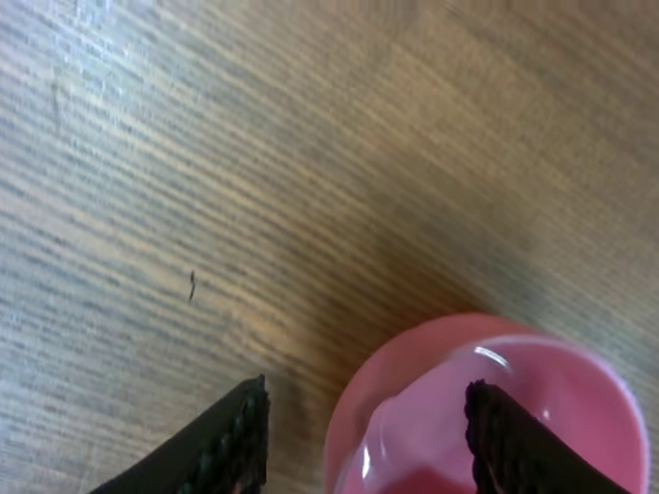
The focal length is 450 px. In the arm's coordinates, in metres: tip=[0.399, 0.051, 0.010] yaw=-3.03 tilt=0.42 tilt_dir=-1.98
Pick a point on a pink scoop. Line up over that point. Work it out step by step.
Pink scoop: pixel (396, 432)
Where the gripper would land: (361, 381)
Gap right in the picture ≈ 0.010 m
Gap up in the picture ≈ -0.015 m
Picture right, in the arm's axes = (cos(yaw), sin(yaw)) = (cos(-3.03), sin(-3.03)) = (-0.994, -0.111)
Picture up, in the arm's axes = (-sin(yaw), cos(yaw)) = (0.111, -0.994)
Move = gap right × picture right + gap up × picture up = 0.010 × (-0.994, -0.111) + (-0.015) × (0.111, -0.994) = (-0.012, 0.014) m
New position = tip + move = (0.399, 0.051) + (-0.012, 0.014) = (0.387, 0.065) m
Distance to move = √((-0.012)² + 0.014²) = 0.018 m
Already lined up (within 0.02 m)? 0.018 < 0.02, so yes
